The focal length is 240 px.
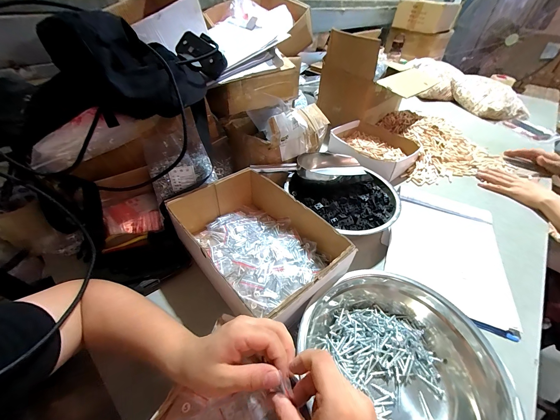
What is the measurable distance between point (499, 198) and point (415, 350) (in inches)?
20.90

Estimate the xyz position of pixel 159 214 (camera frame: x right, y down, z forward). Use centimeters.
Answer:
(-25.3, 0.8, 50.3)

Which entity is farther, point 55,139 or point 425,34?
point 425,34

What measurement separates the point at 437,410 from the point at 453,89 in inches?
52.57

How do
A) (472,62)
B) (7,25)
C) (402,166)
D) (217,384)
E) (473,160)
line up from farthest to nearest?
(472,62) > (473,160) > (402,166) > (7,25) > (217,384)

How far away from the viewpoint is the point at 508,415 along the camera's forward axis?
26.6cm

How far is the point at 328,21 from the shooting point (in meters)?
1.055

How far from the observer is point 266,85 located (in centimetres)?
65.3

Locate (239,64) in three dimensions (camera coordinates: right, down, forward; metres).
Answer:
(-0.082, -0.295, 0.487)

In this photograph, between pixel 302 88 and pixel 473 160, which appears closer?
pixel 473 160

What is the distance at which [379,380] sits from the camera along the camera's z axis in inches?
13.36

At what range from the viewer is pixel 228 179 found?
0.500 m

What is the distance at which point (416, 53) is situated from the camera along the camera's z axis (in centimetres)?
134.2

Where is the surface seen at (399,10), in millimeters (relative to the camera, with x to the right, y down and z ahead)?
(632, -1055, 1275)

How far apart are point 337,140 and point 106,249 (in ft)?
2.143

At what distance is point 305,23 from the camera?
669 millimetres

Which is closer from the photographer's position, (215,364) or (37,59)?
(215,364)

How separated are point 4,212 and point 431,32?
175.8 cm

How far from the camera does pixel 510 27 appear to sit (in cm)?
149.9

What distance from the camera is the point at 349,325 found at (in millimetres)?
377

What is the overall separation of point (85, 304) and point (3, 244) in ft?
0.879

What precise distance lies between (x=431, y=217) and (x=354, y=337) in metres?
0.364

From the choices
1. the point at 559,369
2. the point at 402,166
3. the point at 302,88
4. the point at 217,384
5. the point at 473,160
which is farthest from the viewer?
the point at 559,369
